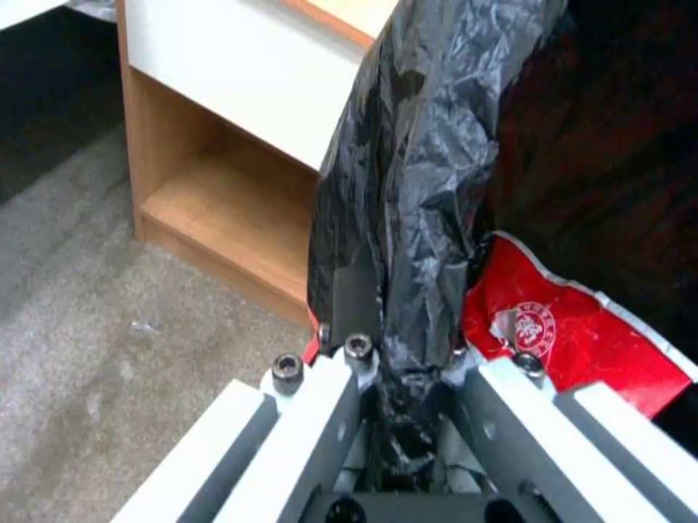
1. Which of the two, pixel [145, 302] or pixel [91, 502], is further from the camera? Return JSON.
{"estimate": "pixel [145, 302]"}
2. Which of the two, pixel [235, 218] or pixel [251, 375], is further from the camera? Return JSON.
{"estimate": "pixel [235, 218]"}
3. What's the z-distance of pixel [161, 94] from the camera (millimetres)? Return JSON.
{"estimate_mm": 604}
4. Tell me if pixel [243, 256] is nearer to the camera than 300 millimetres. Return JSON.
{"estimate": false}
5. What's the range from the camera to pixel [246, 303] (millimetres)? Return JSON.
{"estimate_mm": 695}
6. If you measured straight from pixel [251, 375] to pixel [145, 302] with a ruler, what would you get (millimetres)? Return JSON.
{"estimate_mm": 216}
